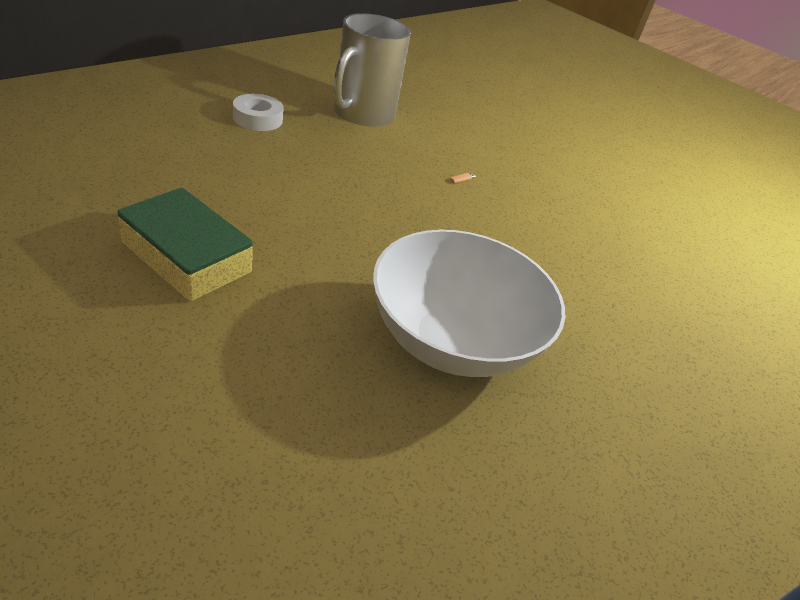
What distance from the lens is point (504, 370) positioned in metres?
0.478

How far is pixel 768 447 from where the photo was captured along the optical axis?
524 millimetres

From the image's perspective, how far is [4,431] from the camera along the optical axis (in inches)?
16.26

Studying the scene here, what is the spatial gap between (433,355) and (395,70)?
461 mm

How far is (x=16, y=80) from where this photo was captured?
751 mm

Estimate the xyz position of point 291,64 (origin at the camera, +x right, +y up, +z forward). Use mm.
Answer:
(-160, 348, 927)

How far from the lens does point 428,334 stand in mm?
547

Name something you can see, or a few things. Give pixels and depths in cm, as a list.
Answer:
- sponge [185, 242]: 53.1 cm
- bowl [466, 302]: 58.4 cm

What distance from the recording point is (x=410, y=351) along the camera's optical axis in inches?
19.22

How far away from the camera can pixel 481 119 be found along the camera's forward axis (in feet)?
2.961

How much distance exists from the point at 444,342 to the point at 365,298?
0.280 feet

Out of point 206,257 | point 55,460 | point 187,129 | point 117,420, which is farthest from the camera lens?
point 187,129

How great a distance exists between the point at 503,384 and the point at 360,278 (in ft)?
0.552

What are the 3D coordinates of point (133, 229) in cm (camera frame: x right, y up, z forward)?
(-23.1, 6.1, 54.2)

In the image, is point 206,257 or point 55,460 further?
point 206,257

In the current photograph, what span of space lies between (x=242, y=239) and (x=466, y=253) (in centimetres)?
20.3

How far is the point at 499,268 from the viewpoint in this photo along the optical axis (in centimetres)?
58.0

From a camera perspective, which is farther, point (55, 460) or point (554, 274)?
point (554, 274)
